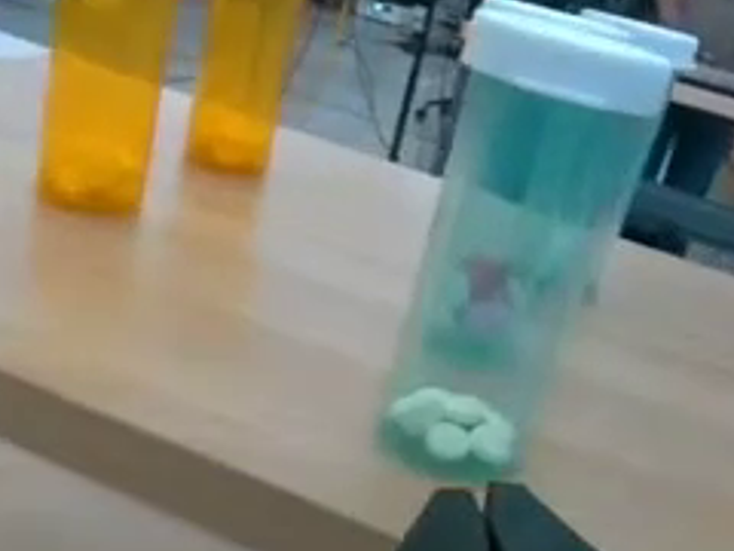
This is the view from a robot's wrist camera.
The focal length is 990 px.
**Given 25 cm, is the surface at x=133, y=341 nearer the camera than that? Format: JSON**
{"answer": true}

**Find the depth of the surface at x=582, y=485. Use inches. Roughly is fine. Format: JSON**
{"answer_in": 6}

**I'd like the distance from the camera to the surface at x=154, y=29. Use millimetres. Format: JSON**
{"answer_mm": 208}

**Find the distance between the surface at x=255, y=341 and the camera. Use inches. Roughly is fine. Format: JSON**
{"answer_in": 7}

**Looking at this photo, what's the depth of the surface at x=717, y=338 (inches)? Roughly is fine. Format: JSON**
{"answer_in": 9}

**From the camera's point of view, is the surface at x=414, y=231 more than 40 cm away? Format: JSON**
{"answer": false}

